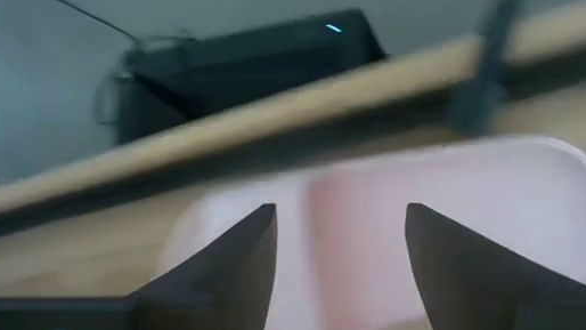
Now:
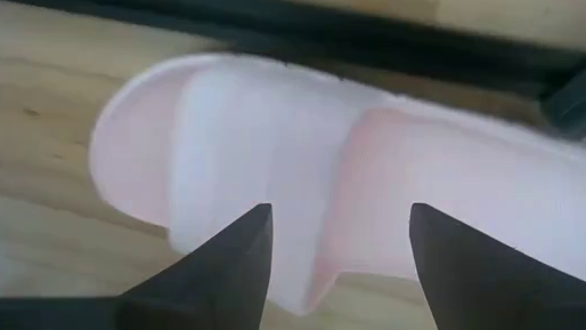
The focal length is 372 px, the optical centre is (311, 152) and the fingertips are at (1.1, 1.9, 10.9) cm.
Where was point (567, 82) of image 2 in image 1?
[444, 104]
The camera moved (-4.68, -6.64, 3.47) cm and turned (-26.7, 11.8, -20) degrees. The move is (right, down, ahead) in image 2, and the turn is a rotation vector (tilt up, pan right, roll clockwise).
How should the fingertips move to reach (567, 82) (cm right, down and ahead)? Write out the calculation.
Same point in image 1: (444, 104)
Lens distortion: small
Corrected for the turn = (444, 104) rotated by (26.7, -11.8, 20) degrees = (417, -42)
Shift in x = 417 - 567 = -150 px
Pixels from centre = 417 - 311 = 106 px
Depth = (focal length * move right - pixels from centre * move ahead) / shift = (372 * (-4.68) - 106 * 3.47) / (-150) = (-1740.96 - 367.82) / (-150) = -2108.78 / (-150) = 14.1 cm
Right of the camera = (x - centre x) * depth / focal length = (567 - 311) * 14.1 / 372 = 9.7 cm
Down from the camera = (y - centre y) * depth / focal length = (82 - 152) * 14.1 / 372 = -2.7 cm
Offset = (right, down, depth) - fingertips = (9.7, -2.7, 14.1) - (1.1, 1.9, 10.9) = (8.6, -4.6, 3.2) cm
Is that point where the fingertips would close? no
